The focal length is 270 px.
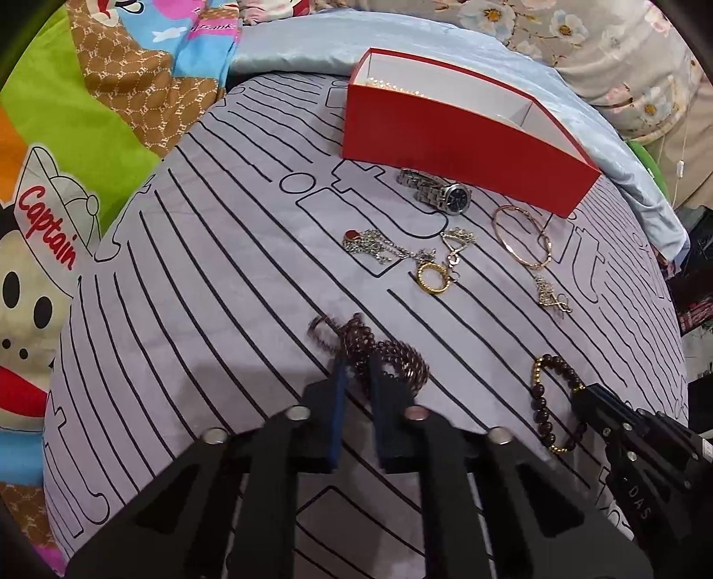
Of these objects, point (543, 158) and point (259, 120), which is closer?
point (543, 158)

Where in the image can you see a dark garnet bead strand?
(392,352)

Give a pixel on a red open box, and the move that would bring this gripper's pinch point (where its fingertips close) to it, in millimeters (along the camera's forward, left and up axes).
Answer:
[450, 143], offset (45, -70, 144)

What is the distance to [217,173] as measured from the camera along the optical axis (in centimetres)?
18.2

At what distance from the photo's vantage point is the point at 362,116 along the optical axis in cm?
16.8

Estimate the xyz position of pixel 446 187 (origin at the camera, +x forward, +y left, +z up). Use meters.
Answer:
(0.177, -0.063, 0.072)

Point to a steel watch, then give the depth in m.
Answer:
[439,194], 0.180 m

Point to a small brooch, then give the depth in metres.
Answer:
[551,296], 0.165 metres

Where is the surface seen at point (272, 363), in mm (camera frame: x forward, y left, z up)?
(127, 42, -36)

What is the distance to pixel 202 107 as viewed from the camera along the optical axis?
10.75 inches

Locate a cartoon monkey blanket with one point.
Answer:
(54, 201)

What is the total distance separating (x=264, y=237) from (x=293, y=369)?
8.2cm

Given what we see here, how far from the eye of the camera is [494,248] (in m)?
0.18

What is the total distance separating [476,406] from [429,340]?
4.6 centimetres

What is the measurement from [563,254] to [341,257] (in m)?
0.19

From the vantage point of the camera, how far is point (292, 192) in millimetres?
180

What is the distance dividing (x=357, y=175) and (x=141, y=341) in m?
0.19

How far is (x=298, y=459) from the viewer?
0.06 meters

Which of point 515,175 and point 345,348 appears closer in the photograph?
point 345,348

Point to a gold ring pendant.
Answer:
[432,279]

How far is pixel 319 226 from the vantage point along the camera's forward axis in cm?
16.8

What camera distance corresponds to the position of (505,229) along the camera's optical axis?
189 millimetres
